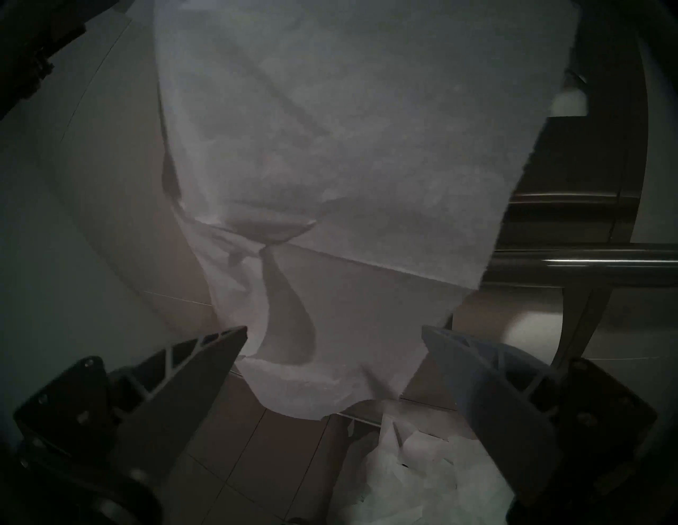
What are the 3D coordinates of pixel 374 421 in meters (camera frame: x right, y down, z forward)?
(0.145, 0.583, 0.885)

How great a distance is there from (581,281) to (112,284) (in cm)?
148.9

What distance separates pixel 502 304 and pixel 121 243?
0.998 meters

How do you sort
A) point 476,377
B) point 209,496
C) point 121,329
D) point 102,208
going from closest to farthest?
point 476,377, point 102,208, point 209,496, point 121,329

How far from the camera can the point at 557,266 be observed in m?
0.185

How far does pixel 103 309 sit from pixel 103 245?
0.350m

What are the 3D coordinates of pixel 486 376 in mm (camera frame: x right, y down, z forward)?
(46, 35, 72)

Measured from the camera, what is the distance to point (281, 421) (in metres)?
1.024

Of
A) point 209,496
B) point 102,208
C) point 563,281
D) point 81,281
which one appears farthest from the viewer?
point 81,281

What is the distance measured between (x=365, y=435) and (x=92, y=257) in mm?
1340

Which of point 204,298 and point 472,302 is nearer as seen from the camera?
point 472,302

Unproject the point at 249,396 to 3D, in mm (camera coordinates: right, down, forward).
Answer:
(-405, 650, 1170)

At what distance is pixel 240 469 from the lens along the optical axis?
90.7cm

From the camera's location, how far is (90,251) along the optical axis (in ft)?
3.134

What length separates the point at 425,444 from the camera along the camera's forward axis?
0.749 metres

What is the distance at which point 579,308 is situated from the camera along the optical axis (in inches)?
10.09

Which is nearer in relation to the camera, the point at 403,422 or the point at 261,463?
the point at 403,422

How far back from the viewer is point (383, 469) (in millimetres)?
721

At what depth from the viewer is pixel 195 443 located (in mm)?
1045

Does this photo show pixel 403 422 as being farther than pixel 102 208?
Yes

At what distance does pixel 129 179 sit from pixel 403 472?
41.34 inches

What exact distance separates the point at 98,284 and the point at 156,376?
135.1 cm

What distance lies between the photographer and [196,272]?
623mm
